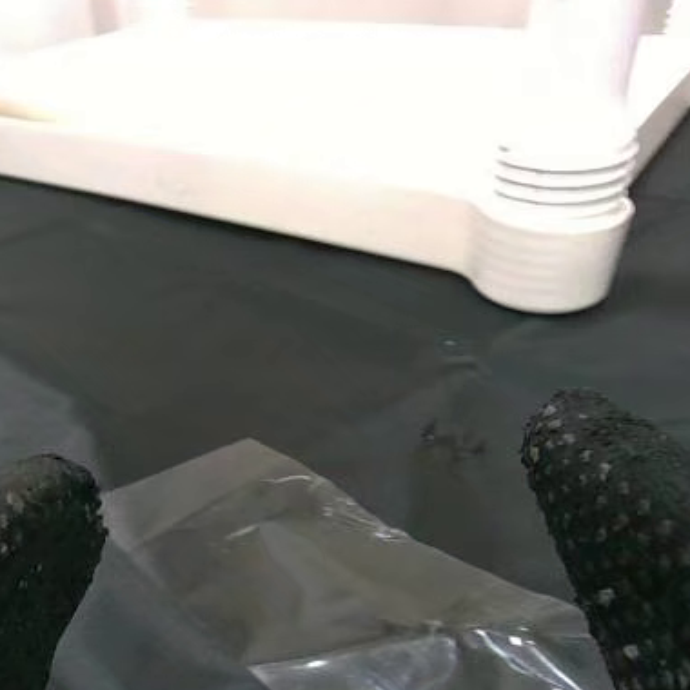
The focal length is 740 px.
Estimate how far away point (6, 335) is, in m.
0.332
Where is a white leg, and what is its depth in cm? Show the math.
Position in the image: (556, 211)
Opposite edges: (505, 125), (633, 157)
Size in pixels = sqrt((633 - 505)^2 + (157 - 125)^2) = 132 px
Actual size ≈ 4.9 cm
Depth = focal length * actual size / size in pixels = 740 * 4.9 / 132 = 27.5 cm
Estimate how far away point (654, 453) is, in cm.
8.0
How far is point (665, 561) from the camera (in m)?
0.072
